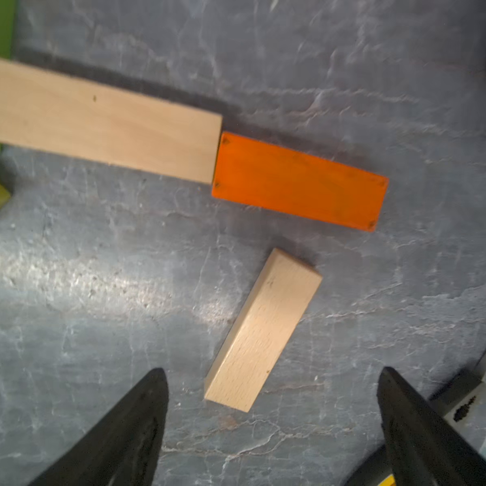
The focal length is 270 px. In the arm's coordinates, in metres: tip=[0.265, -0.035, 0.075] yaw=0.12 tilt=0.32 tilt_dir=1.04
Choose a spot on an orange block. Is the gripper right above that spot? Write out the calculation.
Orange block: pixel (267, 176)
Spot straight below the gripper: (254, 312)
Error right in the picture ≈ 0.007 m
Error up in the picture ≈ 0.068 m
Picture right, in the arm's axes = (cos(yaw), sin(yaw)) = (cos(0.12), sin(0.12)) = (0.993, 0.120)
Picture up, in the arm's axes = (-sin(yaw), cos(yaw)) = (-0.120, 0.993)
Move = error right * picture right + error up * picture up = 0.007 * (0.993, 0.120) + 0.068 * (-0.120, 0.993) = (-0.001, 0.068) m
Target = tip + move = (0.265, -0.035) + (-0.001, 0.068) = (0.264, 0.033) m
Length of the move = sqrt((-0.001)^2 + 0.068^2) = 0.068 m
Lined up (within 0.02 m)? 0.068 >= 0.02, so no
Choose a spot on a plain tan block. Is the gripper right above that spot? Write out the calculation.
Plain tan block: pixel (286, 286)
Spot straight below the gripper: (254, 312)
Error right in the picture ≈ 0.018 m
Error up in the picture ≈ 0.013 m
Picture right, in the arm's axes = (cos(yaw), sin(yaw)) = (cos(0.12), sin(0.12)) = (0.993, 0.120)
Picture up, in the arm's axes = (-sin(yaw), cos(yaw)) = (-0.120, 0.993)
Move = error right * picture right + error up * picture up = 0.018 * (0.993, 0.120) + 0.013 * (-0.120, 0.993) = (0.016, 0.015) m
Target = tip + move = (0.265, -0.035) + (0.016, 0.015) = (0.281, -0.020) m
Length of the move = sqrt(0.016^2 + 0.015^2) = 0.022 m
Lined up (within 0.02 m)? 0.022 >= 0.02, so no
